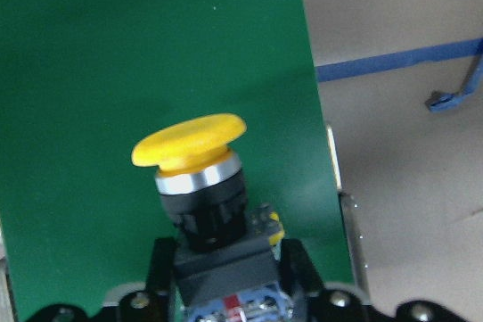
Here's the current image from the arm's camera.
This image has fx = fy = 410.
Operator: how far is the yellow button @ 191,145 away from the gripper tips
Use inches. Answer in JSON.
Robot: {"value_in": 2}
